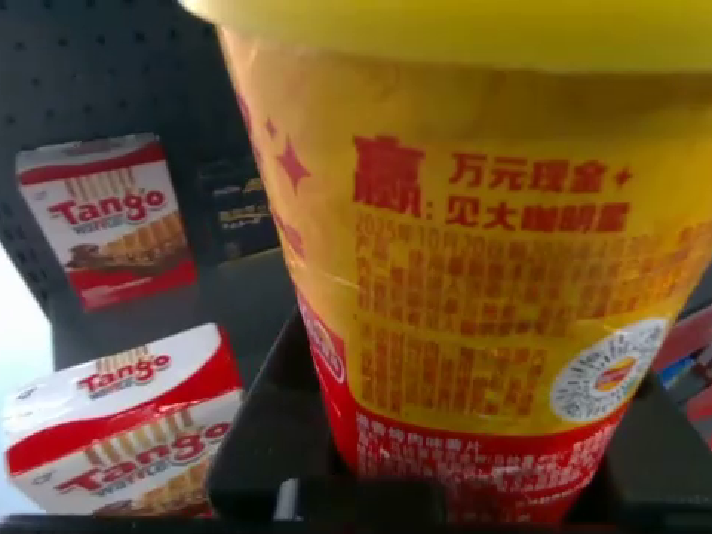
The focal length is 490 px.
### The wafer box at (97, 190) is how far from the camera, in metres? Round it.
0.34 m

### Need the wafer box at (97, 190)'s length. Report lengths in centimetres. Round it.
13 cm

